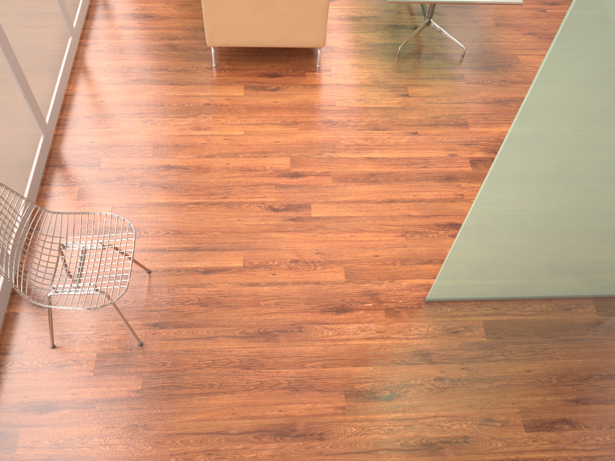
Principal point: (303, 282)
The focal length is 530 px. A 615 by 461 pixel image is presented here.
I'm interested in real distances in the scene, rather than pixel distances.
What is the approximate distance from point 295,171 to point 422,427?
70.3 inches

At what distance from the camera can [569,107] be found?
1.84 meters

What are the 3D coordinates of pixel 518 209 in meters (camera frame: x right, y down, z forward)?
(0.94, -0.32, 2.31)

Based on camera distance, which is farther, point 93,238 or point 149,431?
point 93,238

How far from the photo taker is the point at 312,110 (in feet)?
12.4

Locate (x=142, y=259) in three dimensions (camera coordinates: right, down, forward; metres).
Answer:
(-0.92, -0.13, 3.03)

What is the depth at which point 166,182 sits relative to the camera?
335 centimetres

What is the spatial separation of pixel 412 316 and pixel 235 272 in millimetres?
1028

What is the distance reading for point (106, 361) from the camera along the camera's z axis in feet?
8.85

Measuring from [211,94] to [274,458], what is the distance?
2596 millimetres

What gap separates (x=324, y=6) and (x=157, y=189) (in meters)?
1.70

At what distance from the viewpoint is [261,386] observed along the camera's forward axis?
267 cm

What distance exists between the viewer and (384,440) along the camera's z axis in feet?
8.39

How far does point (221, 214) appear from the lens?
127 inches

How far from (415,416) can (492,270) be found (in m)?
0.84

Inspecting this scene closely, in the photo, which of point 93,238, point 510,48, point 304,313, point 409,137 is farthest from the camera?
point 510,48

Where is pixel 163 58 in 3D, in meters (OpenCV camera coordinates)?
(-1.05, -1.68, 3.99)

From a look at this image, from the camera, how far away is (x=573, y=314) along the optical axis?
2.98 meters

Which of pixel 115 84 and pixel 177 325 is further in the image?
pixel 115 84

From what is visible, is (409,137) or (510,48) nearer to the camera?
(409,137)

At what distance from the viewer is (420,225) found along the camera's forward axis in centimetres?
327

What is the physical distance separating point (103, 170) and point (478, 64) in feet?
9.60

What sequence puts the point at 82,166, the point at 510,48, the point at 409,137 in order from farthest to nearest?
the point at 510,48 > the point at 409,137 > the point at 82,166
